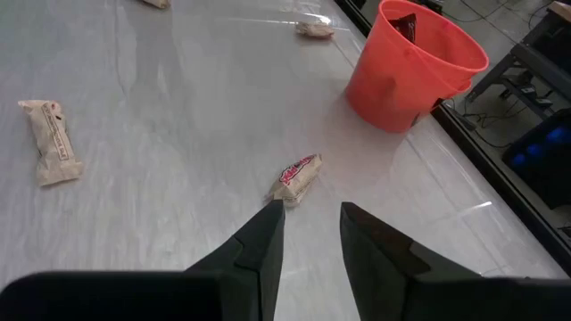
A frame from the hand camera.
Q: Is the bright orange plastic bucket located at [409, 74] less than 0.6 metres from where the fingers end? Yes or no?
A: yes
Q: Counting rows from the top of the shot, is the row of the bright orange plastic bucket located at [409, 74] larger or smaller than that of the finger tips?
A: smaller
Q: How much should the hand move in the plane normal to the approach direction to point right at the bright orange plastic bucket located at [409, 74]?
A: right 0.122 metres, up 0.034 metres
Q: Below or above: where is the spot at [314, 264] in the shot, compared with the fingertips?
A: below
